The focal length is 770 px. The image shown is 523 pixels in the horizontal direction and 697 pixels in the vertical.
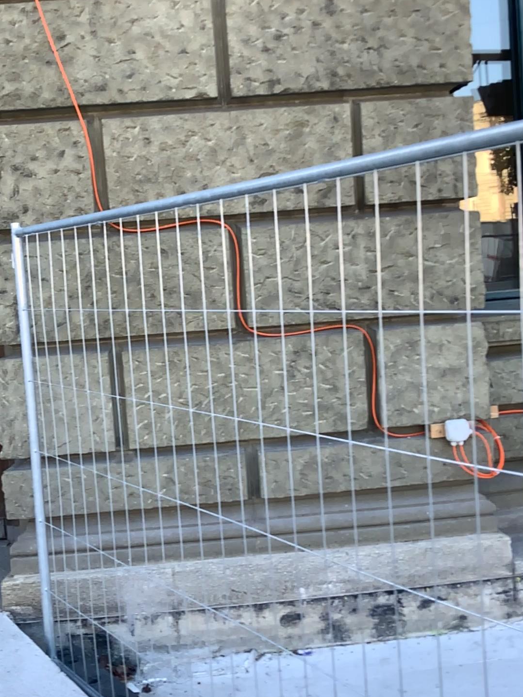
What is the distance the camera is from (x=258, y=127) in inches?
132

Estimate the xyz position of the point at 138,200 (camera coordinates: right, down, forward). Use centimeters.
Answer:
(-54, -65, 332)

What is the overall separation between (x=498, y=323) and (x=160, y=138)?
1.92m

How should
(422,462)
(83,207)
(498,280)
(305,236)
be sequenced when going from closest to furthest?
1. (305,236)
2. (83,207)
3. (422,462)
4. (498,280)

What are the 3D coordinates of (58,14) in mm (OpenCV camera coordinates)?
(-878, -1442, 3244)

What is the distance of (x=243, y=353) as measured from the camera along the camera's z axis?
3371 millimetres

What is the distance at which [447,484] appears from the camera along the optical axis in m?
3.67

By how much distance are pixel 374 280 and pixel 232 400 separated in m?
1.56

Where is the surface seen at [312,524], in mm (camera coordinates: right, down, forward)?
(235, 805, 3572)

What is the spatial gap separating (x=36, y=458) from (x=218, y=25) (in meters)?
2.03

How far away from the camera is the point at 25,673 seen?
9.51ft

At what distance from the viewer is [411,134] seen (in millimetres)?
3472

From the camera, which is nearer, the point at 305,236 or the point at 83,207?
the point at 305,236

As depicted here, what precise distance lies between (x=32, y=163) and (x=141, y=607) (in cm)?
201

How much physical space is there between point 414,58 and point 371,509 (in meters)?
2.03

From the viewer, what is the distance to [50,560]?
138 inches

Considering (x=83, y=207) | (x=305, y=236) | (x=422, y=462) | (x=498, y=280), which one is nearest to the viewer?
(x=305, y=236)

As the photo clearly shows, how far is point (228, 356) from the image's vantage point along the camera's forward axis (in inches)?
132

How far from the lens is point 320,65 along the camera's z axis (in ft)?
11.0

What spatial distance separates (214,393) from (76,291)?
80 cm

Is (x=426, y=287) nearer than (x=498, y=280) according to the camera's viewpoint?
Yes

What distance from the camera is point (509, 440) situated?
3.94 meters

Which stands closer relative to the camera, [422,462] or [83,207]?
[83,207]
